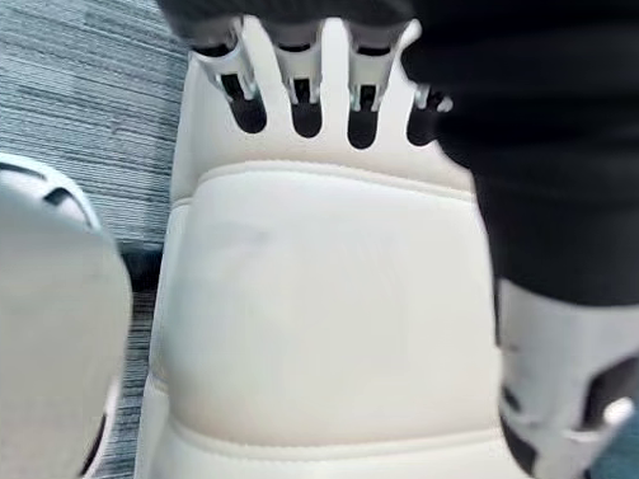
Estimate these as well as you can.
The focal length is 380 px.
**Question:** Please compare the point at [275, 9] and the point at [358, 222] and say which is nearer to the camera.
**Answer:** The point at [275, 9]

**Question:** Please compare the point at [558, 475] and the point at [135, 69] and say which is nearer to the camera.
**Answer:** The point at [558, 475]

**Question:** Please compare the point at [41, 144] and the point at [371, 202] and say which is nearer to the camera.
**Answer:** The point at [371, 202]

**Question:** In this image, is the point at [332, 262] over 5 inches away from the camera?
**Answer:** Yes

